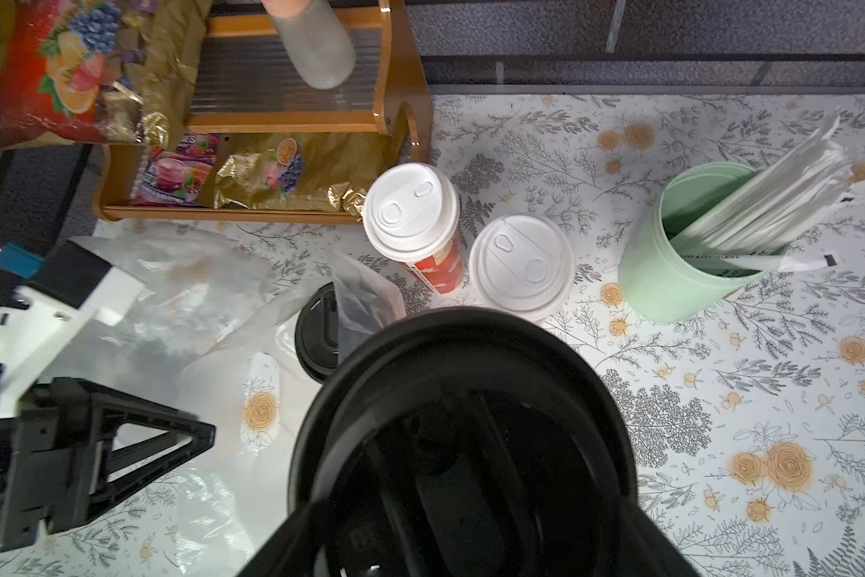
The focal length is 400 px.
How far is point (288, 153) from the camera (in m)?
0.545
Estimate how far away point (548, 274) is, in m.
0.323
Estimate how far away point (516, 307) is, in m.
0.324
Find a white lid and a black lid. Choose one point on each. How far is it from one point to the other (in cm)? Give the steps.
White lid: at (520, 252), depth ≈ 32.8 cm
Black lid: at (315, 335), depth ≈ 33.6 cm
Gap across the image ≈ 18.4 cm
Depth gap = 33.6 − 32.8 = 0.8 cm
Total distance = √(gap across the image² + depth gap²) = √(18.4² + 0.8²) = 18.4 cm
